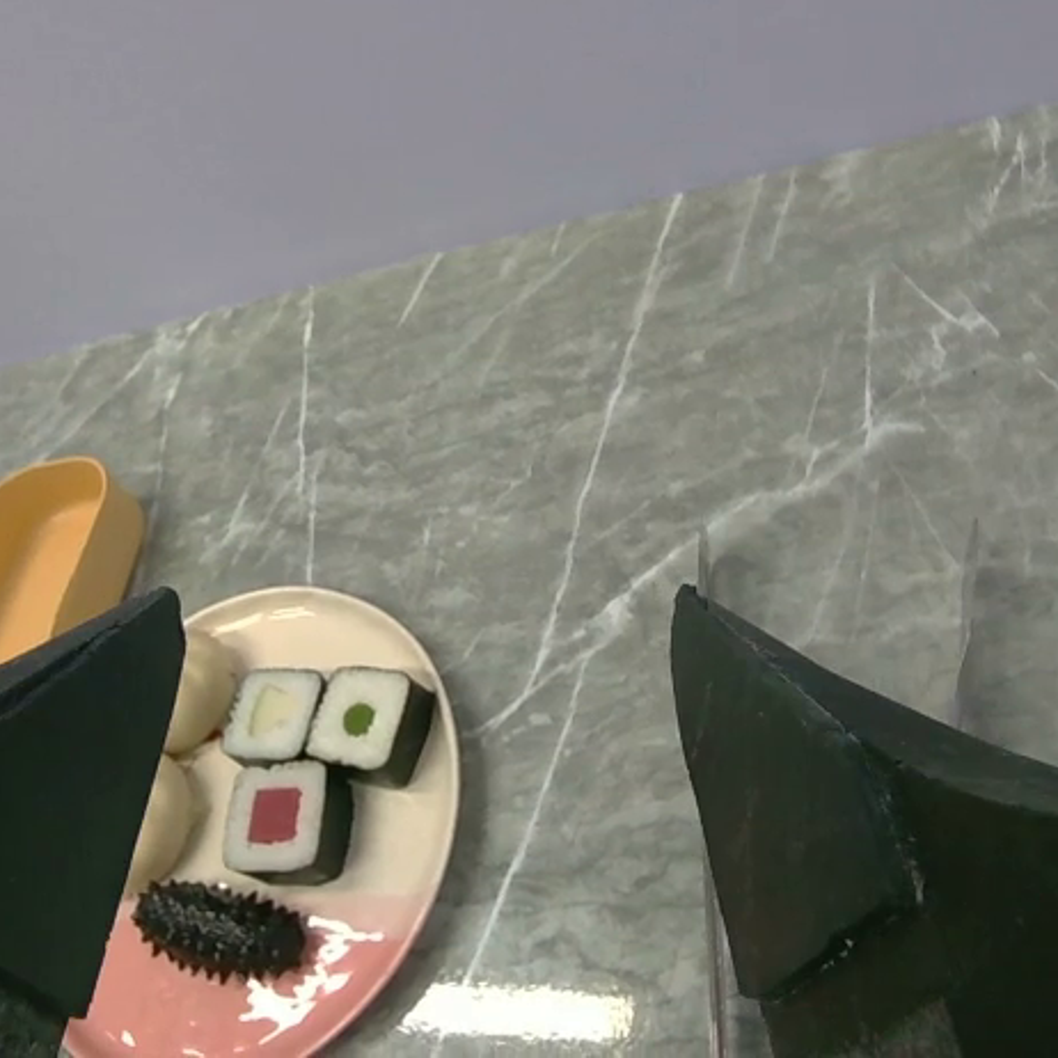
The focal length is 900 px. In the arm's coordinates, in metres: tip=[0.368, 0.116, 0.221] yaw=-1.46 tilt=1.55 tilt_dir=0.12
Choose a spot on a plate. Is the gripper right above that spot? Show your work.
Plate: pixel (152, 1011)
Where the gripper would land: (678, 920)
Error right in the image ≈ -0.203 m
Error up in the image ≈ -0.019 m
Image right, in the arm's axes = (cos(yaw), sin(yaw)) = (cos(-1.46), sin(-1.46)) = (0.111, -0.994)
Image up, in the arm's axes = (-sin(yaw), cos(yaw)) = (0.994, 0.111)
Move = error right × image right + error up × image up = -0.203 × (0.111, -0.994) + (-0.019) × (0.994, 0.111) = (-0.041, 0.200) m
Target = tip + move = (0.368, 0.116) + (-0.041, 0.200) = (0.327, 0.316) m
Length of the move = √((-0.041)² + 0.200²) = 0.204 m
Lined up (within 0.02 m)? 0.204 ≥ 0.02, so no
